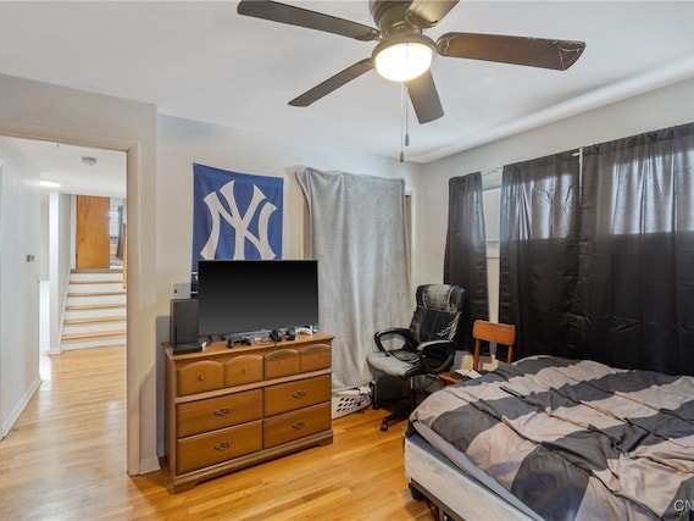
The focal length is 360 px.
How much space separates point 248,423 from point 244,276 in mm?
1006

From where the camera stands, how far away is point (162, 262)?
2.54 m

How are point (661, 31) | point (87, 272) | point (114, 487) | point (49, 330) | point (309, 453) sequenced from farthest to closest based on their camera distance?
point (87, 272), point (49, 330), point (309, 453), point (114, 487), point (661, 31)

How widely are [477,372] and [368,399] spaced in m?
1.08

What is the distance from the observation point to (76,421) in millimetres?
2972

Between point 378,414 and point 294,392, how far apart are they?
1079 mm

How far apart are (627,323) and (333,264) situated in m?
2.18

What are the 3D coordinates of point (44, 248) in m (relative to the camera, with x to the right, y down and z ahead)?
(-4.19, -0.17, 4.77)

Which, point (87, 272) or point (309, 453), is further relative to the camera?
point (87, 272)

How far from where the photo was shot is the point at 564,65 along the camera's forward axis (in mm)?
1464

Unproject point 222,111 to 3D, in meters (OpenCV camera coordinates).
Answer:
(-0.91, -1.09, 2.57)

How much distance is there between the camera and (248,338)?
2.60 meters

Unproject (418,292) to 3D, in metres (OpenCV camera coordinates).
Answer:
(0.73, 0.32, 3.70)

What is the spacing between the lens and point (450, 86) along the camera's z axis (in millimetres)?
2277

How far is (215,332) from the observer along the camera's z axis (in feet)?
7.99

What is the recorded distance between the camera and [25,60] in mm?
1822

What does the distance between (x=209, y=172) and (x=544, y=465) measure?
2690 mm

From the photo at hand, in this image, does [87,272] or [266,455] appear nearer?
[266,455]

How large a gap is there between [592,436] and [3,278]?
3952 millimetres

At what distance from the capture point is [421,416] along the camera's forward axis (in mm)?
1967

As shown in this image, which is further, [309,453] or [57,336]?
[57,336]

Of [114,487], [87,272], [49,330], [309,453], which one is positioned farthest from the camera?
[87,272]

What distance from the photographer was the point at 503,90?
2.37 m
